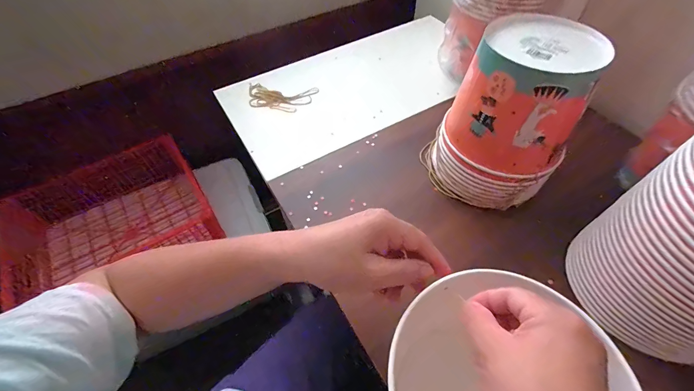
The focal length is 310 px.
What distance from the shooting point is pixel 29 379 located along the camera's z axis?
205mm

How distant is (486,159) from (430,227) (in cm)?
11.7

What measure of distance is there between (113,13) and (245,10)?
1.093 feet

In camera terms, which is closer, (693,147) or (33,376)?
(33,376)

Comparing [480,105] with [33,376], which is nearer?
[33,376]

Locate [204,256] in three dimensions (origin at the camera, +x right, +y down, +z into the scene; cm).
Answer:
(-13.0, 5.5, 28.6)

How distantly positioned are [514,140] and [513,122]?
2.3cm

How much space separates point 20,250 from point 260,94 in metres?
0.55

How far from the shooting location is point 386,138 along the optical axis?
21.59 inches

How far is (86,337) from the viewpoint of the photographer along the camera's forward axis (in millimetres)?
238

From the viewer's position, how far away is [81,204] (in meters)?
0.59

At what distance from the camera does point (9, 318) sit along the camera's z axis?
224 mm

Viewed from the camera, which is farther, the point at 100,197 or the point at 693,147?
the point at 100,197

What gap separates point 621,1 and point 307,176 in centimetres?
57.4

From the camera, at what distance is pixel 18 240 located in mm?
585

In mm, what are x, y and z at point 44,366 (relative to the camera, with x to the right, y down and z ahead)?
(-206, 117, 213)

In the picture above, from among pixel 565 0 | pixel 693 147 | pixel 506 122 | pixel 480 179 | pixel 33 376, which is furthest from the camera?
pixel 565 0

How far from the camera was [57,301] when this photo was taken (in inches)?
9.68

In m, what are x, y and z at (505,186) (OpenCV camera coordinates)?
(0.211, -0.011, 0.417)

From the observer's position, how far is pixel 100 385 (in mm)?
240

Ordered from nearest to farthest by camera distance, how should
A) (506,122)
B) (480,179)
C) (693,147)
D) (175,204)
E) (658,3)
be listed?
(693,147), (506,122), (480,179), (658,3), (175,204)

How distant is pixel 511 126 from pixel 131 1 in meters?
0.83

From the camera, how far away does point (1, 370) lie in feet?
0.64
